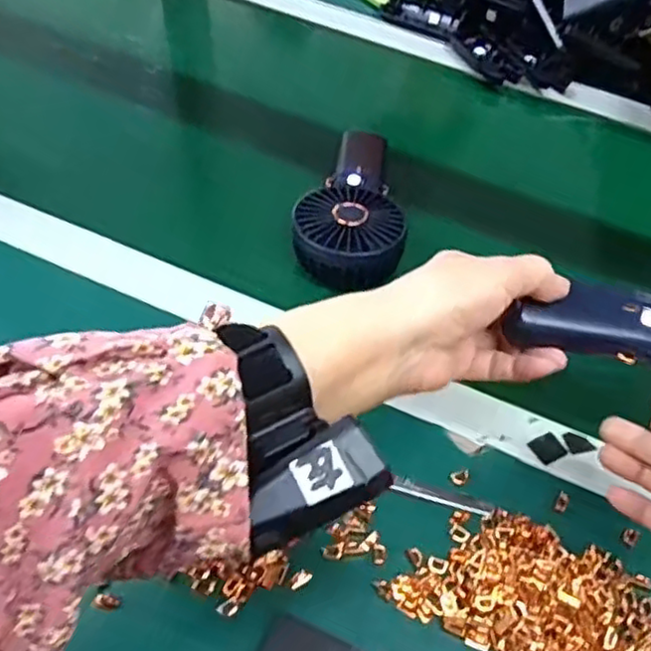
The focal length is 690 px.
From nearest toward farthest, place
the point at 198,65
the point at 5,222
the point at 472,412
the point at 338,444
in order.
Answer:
the point at 338,444
the point at 472,412
the point at 5,222
the point at 198,65

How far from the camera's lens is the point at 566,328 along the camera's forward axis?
377 mm

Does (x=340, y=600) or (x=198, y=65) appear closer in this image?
(x=340, y=600)

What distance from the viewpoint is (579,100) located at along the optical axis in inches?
29.87

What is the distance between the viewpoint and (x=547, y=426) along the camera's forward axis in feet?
1.513

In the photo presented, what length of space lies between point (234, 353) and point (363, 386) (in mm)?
69

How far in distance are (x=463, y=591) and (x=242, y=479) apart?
17.9 centimetres

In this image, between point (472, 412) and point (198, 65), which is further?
point (198, 65)

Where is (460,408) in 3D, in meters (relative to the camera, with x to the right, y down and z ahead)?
(0.095, 0.059, 0.471)

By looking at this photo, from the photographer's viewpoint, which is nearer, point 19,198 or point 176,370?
point 176,370

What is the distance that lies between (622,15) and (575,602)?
0.670m

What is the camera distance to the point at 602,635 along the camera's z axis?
36.1 cm

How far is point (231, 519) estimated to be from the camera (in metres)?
0.270

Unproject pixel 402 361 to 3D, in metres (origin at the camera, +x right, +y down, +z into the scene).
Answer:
(0.037, 0.018, 0.326)

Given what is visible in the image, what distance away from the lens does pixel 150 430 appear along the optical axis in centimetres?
25.6

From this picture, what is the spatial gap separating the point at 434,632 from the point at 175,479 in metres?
0.196

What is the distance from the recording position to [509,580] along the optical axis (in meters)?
0.379

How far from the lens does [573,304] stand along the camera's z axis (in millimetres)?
381

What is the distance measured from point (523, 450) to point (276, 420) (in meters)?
0.223

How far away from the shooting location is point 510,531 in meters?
0.403

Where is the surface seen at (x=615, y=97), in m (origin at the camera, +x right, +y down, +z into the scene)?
(0.318, -0.246, 0.756)

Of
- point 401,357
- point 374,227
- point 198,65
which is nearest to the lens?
point 401,357

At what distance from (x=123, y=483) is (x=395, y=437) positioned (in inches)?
8.91
